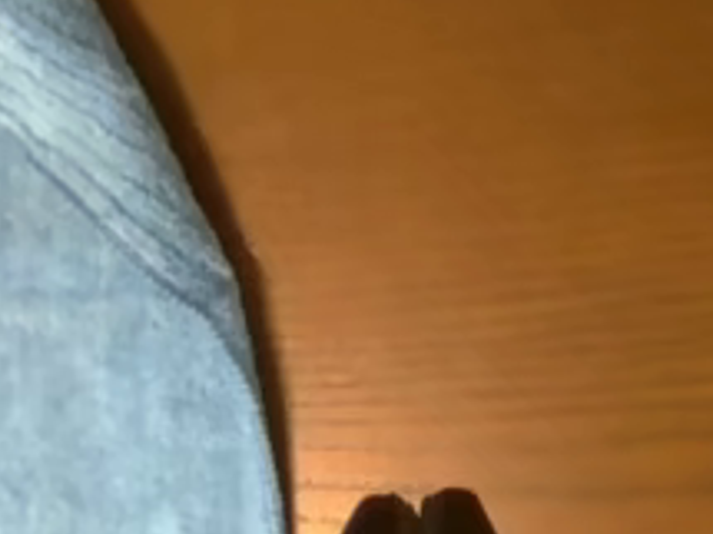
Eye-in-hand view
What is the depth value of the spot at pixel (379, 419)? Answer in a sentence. It's roughly 30.7 cm from the lens.
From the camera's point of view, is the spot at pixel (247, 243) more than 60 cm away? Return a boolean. False
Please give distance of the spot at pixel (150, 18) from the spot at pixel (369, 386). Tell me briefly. About 12.3 cm apart.
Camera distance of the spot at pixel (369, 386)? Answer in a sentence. The depth is 30.7 cm.
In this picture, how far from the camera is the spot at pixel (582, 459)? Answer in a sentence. It's about 29.6 cm away.
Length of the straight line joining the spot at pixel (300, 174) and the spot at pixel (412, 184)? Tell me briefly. Best guess: 3.2 cm.
